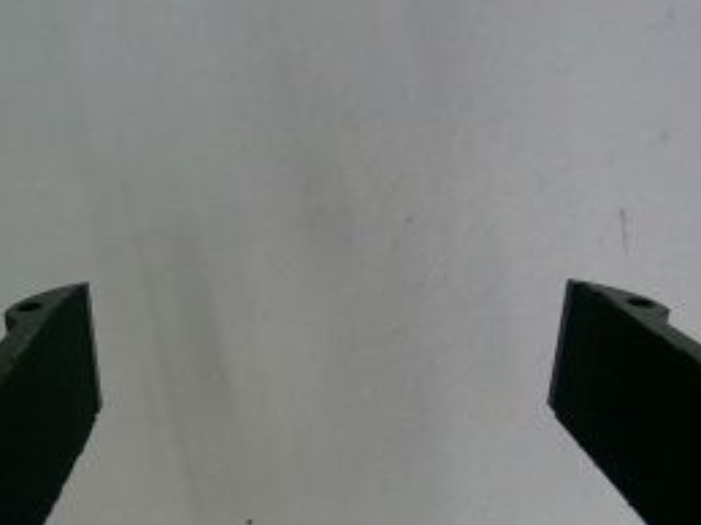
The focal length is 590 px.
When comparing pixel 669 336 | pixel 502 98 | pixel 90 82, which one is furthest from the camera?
pixel 502 98

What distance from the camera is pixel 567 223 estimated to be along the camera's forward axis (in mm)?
196

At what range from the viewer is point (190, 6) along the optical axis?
0.155 metres

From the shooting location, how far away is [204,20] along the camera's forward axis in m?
0.157

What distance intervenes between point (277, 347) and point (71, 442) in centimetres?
8.9

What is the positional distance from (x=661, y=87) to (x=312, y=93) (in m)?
0.112

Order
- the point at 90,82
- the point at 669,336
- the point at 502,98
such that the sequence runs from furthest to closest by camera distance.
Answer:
the point at 502,98 > the point at 90,82 > the point at 669,336

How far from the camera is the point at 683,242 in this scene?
210 mm

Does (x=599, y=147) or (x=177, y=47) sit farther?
(x=599, y=147)

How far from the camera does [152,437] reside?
0.165 m

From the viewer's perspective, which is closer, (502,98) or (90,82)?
(90,82)

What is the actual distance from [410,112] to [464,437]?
0.338 ft

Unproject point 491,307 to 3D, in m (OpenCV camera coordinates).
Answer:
(0.043, 0.014, 0.192)

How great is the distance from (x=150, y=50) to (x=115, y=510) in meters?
0.132

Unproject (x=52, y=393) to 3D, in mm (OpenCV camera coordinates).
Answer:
(-44, 19, 81)

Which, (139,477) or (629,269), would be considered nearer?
(139,477)

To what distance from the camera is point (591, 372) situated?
10.2 cm

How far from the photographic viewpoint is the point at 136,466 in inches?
6.46

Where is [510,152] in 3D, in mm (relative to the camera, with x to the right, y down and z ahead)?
(47, -33, 188)

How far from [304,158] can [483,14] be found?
0.222 ft

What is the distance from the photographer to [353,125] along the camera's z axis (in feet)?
0.566

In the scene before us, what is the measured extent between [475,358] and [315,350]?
5.2cm

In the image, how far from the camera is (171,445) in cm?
16.7
